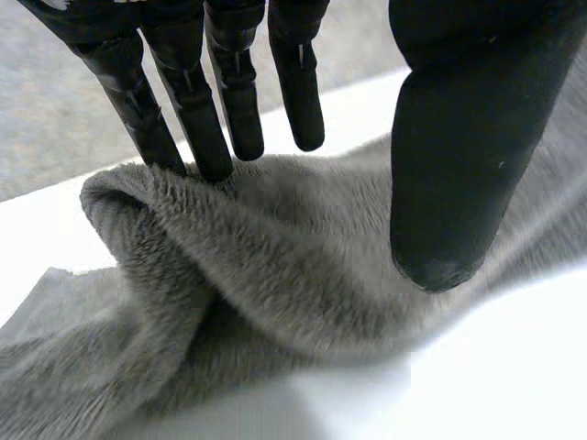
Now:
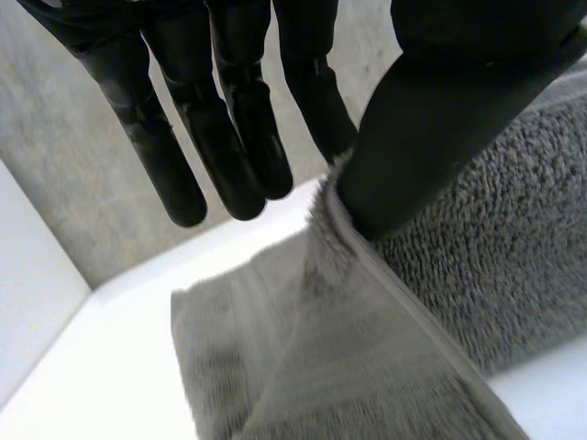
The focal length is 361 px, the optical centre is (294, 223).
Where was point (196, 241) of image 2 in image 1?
[0, 208]
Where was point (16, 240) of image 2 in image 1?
out of view
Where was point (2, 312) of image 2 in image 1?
out of view
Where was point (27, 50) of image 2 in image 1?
out of view
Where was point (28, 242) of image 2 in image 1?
out of view
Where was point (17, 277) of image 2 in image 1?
out of view
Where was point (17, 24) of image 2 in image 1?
out of view
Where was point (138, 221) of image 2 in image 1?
out of view
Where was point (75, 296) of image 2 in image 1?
out of view
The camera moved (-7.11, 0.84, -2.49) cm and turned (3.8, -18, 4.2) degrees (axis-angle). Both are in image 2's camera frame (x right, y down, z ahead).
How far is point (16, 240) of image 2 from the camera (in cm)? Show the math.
In image 1: out of view, so can't triangulate
Estimated depth: about 54.0 cm
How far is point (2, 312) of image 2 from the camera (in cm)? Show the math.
In image 1: out of view, so can't triangulate
Estimated depth: about 45.4 cm
